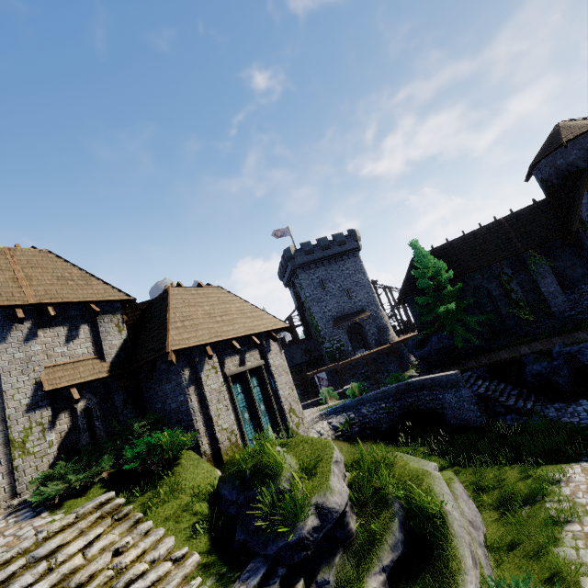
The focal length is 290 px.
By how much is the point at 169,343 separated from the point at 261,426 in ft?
17.5

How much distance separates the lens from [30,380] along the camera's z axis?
9.55 meters

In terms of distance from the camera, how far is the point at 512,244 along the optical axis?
71.7 feet

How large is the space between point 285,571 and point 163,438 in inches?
198

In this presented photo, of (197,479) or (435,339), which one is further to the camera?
(435,339)

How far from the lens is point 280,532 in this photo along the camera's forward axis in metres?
6.05

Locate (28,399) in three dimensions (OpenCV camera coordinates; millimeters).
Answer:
(-8438, 3349, 9359)

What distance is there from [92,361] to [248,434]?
262 inches

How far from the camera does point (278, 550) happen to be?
5.87 meters

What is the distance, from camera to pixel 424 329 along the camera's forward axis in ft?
74.9

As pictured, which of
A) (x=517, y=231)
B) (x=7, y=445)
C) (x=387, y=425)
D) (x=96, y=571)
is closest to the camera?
(x=96, y=571)

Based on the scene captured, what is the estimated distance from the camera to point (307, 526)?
19.8 feet

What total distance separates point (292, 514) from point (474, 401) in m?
13.2

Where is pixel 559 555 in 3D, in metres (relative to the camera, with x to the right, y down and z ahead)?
(5.91, 5.80, 6.53)

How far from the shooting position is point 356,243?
43.2 meters

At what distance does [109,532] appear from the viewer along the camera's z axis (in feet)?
21.9

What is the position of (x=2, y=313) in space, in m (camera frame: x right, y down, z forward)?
(-9.57, 0.65, 9.64)

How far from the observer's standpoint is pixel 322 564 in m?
6.11

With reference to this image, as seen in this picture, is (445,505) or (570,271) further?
(570,271)

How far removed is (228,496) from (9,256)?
39.6 ft

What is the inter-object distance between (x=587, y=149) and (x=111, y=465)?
31.0 m

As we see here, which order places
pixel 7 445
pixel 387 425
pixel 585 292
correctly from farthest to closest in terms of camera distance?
pixel 585 292, pixel 387 425, pixel 7 445

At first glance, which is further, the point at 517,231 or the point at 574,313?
the point at 517,231
